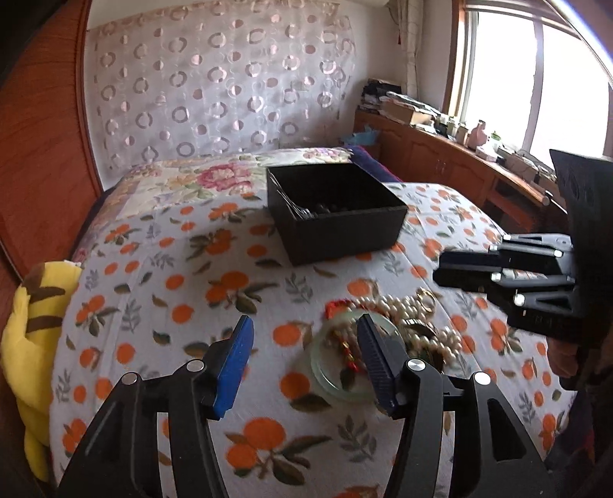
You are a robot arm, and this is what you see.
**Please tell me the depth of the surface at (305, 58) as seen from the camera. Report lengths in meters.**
About 1.438 m.

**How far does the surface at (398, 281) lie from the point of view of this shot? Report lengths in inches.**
8.9 in.

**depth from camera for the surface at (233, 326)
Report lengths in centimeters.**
It's 17.9 cm away.

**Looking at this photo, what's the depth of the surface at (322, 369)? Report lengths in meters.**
Its depth is about 0.158 m.

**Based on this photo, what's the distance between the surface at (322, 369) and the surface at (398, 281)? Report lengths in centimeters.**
Somewhere around 12.1 cm.

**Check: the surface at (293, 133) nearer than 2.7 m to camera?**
Yes.

